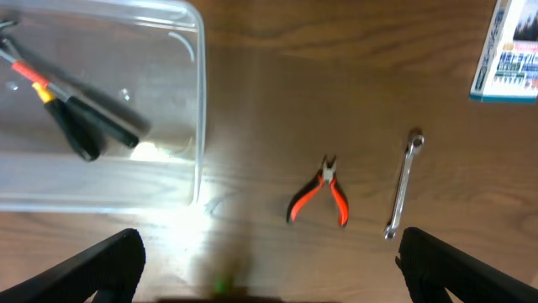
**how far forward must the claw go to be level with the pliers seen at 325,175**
9.6 inches

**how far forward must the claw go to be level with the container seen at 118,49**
9.6 inches

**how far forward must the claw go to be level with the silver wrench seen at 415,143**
10.5 inches

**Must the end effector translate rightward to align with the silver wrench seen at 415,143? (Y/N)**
Y

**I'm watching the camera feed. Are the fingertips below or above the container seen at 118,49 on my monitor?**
below

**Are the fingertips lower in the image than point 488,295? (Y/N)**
N

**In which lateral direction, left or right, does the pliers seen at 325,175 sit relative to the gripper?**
right

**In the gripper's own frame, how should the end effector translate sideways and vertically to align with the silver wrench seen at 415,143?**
7.9 inches right and 2.9 inches down

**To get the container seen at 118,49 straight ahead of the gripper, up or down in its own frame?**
up

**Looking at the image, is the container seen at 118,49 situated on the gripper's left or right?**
left

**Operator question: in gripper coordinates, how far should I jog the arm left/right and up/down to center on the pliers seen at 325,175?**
3.0 inches right and 4.3 inches down

